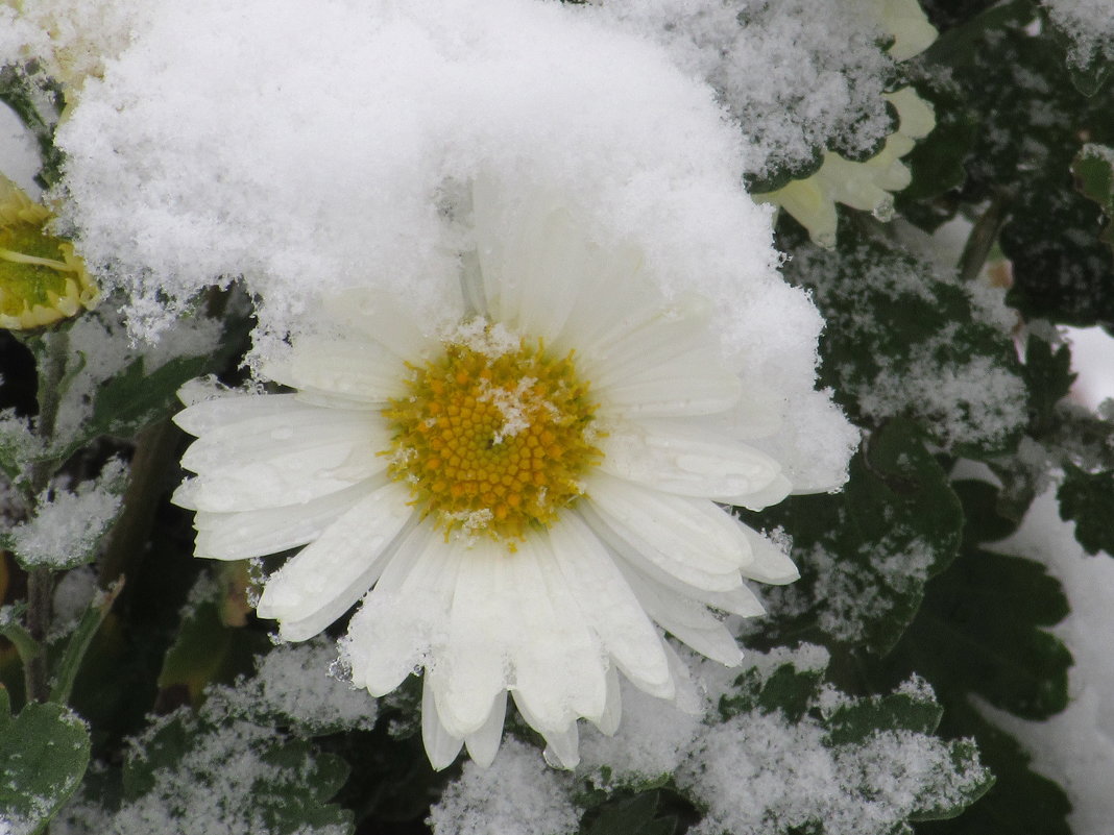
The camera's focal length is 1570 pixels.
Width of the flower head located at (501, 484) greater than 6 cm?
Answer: no
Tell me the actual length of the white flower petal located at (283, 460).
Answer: ~1.7 cm
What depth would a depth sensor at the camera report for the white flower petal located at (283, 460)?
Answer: ~12.1 cm
